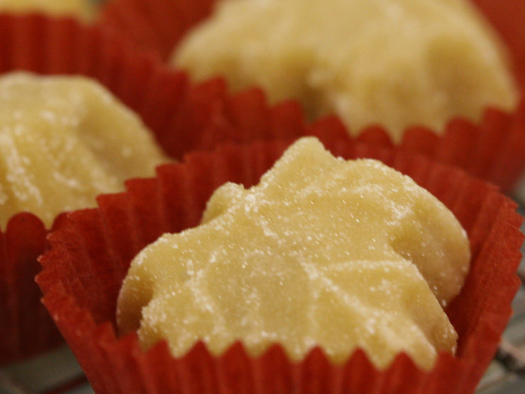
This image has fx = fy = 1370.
Q1. What's the camera's distance to pixel (381,380)?
A1. About 4.4 inches.

Q2. Depth to the pale yellow candy at (306,266), please.
A2. The pale yellow candy at (306,266) sits about 4.7 inches away.

Q3. Compute the depth of pixel (229,168) in camera coordinates.
A3. That's 5.5 inches.

Q4. Are the camera and pixel (13,154) separated by more than 10 inches?
A4. Nope

Q5. how far away is pixel (62,363) from the camera in this shot
A5. It's about 6.0 inches away.

